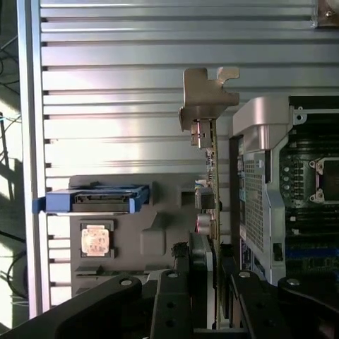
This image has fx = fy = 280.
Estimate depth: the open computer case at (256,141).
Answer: 0.320 m.
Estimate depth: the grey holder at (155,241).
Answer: 0.322 m.
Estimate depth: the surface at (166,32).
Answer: 0.461 m.
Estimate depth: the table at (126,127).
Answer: 0.466 m.
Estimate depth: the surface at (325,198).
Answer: 0.431 m.
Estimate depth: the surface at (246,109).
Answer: 0.322 m.
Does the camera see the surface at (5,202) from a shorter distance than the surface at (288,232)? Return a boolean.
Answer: False
